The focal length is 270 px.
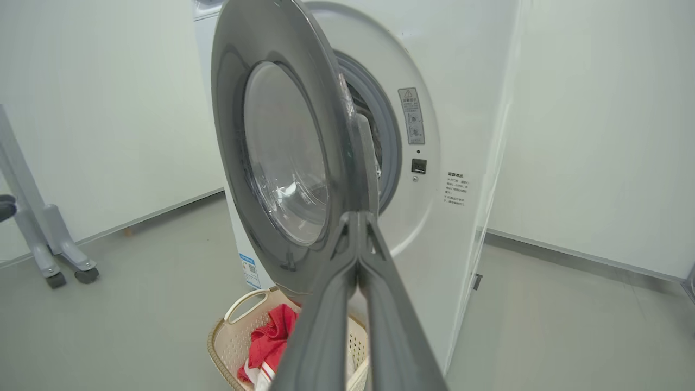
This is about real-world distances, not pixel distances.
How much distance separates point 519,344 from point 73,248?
1.416 metres

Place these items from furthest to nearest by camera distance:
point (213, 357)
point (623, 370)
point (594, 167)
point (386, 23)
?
1. point (594, 167)
2. point (623, 370)
3. point (213, 357)
4. point (386, 23)

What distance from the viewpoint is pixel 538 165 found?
793 mm

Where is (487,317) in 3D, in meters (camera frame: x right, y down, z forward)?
(0.386, 0.280, 0.720)

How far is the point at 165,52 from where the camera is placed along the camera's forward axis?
1.036 metres

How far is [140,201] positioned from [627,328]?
1.698 m

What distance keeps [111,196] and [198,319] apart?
691 mm

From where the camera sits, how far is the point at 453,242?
40.9 centimetres

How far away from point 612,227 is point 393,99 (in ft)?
2.695

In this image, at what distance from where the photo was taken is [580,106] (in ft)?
2.237

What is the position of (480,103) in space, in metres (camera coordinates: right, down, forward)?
(0.165, -0.138, 0.325)

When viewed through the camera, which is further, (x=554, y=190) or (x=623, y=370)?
(x=554, y=190)

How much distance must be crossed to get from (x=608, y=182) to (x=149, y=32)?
1.619 m

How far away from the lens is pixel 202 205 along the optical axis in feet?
4.677

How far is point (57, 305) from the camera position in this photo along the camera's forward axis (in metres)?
0.763

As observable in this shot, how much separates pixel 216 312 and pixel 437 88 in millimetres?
775

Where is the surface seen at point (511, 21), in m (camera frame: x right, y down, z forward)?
(0.179, -0.210, 0.280)

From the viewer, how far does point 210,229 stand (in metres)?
1.187

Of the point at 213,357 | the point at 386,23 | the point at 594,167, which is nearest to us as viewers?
the point at 386,23

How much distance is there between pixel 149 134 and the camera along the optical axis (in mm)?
1067

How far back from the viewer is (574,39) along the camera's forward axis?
635mm

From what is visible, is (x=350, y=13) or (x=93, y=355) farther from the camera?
(x=93, y=355)
